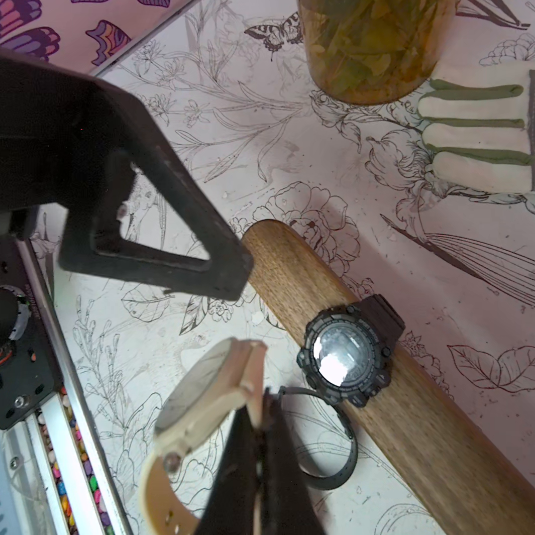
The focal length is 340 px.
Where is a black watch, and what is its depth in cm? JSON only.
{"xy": [353, 335], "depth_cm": 20.3}
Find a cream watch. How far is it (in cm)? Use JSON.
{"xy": [233, 389], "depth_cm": 8.0}
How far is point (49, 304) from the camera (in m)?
0.378
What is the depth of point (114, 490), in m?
0.299
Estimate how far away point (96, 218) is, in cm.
12.6
